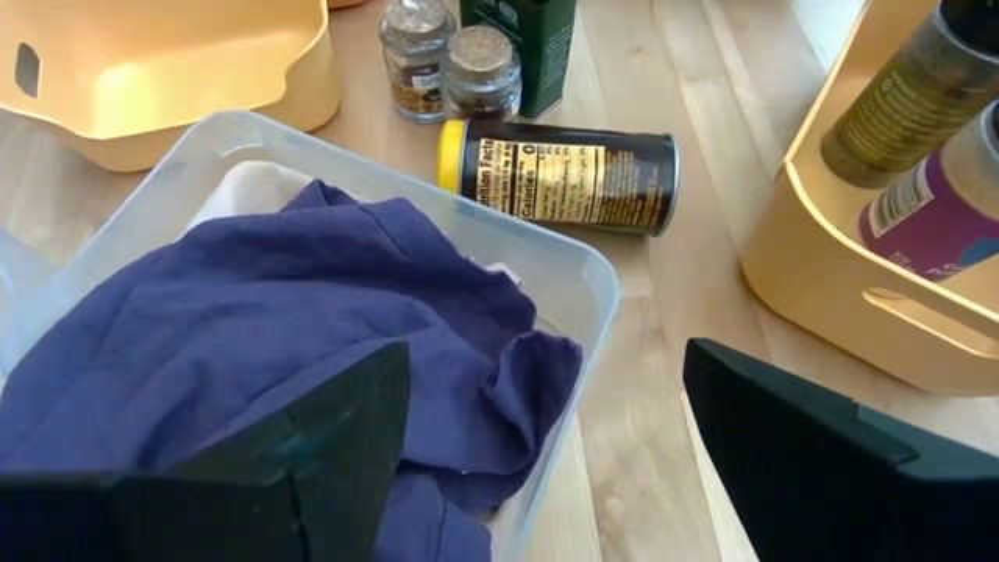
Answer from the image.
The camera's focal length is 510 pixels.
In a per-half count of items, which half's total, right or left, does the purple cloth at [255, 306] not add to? Right
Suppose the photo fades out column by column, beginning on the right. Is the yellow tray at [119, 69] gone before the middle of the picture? No
